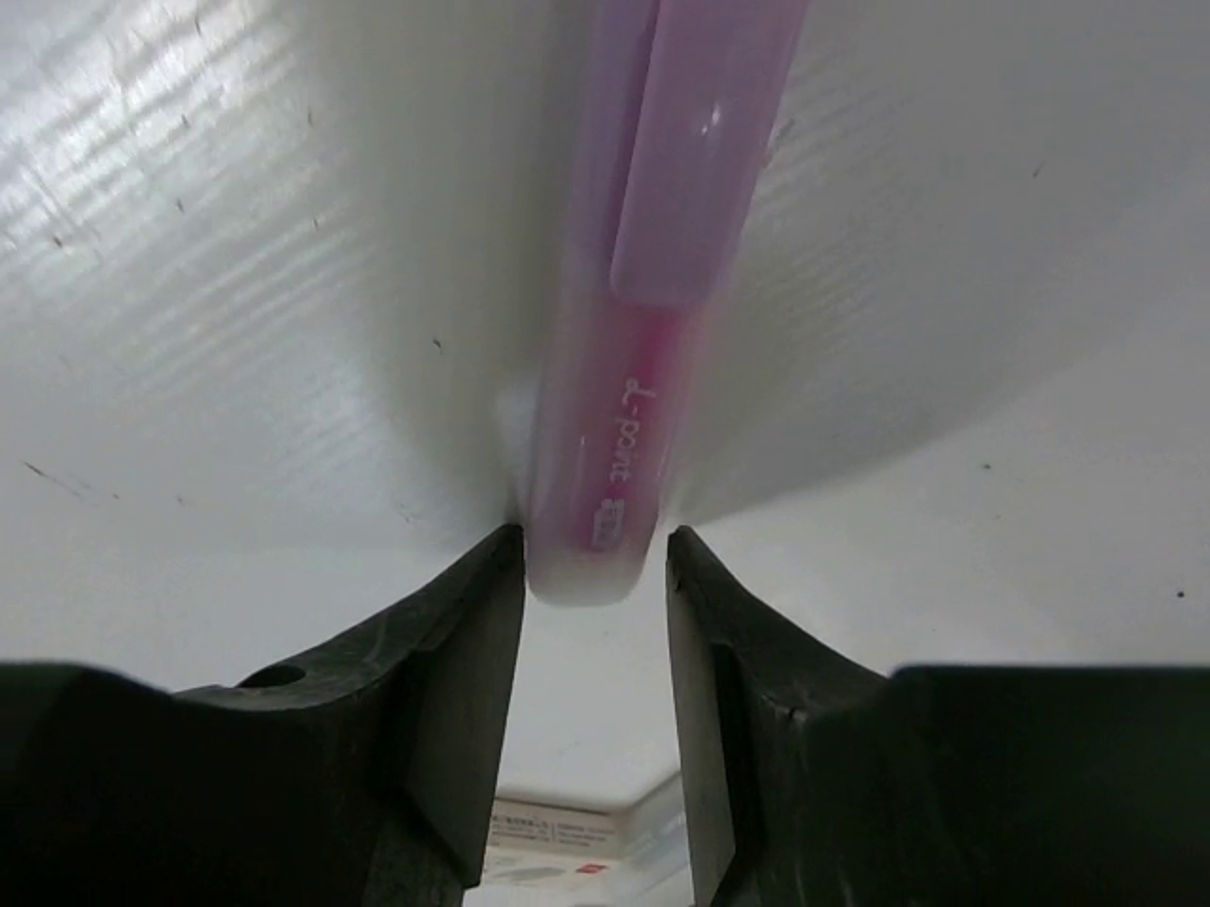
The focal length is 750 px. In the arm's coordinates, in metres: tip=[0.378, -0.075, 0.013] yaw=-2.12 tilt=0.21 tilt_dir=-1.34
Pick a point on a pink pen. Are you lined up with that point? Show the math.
Pink pen: pixel (615, 378)
Spot straight below the gripper: (592, 543)
Gap right in the image ≈ 0.004 m
Gap up in the image ≈ 0.047 m
Image right, in the arm's axes = (cos(yaw), sin(yaw)) = (cos(-2.12), sin(-2.12)) = (-0.522, -0.853)
Image up, in the arm's axes = (-sin(yaw), cos(yaw)) = (0.853, -0.522)
Move = gap right × image right + gap up × image up = 0.004 × (-0.522, -0.853) + 0.047 × (0.853, -0.522) = (0.038, -0.028) m
Target = tip + move = (0.378, -0.075) + (0.038, -0.028) = (0.416, -0.103) m
Distance to move = √(0.038² + (-0.028)²) = 0.047 m
Lined up (within 0.02 m)? 0.047 ≥ 0.02, so no
